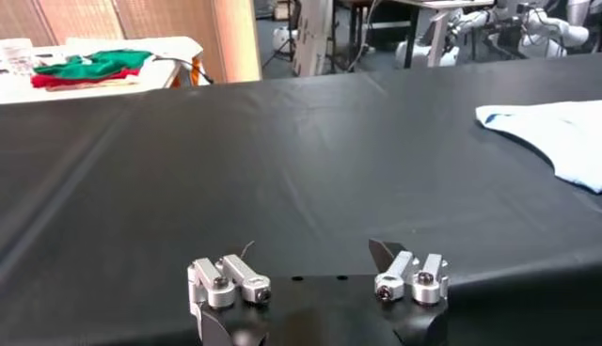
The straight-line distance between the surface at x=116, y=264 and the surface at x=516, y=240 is 0.410 m.
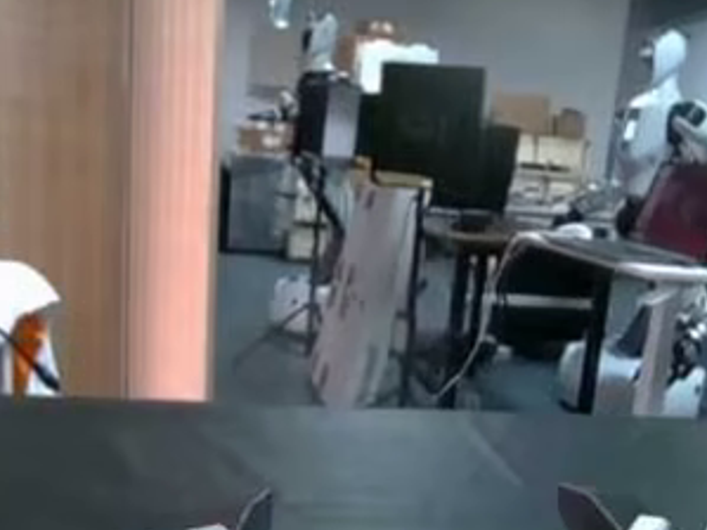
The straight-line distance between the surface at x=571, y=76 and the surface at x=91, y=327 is 5.681 m.
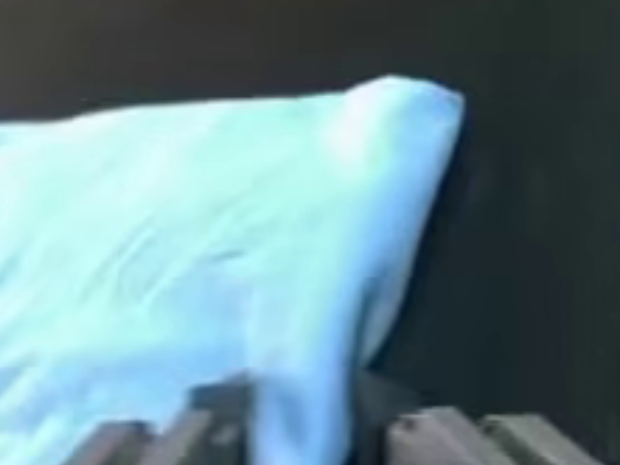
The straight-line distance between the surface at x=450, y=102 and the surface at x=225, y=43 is 0.157 m.
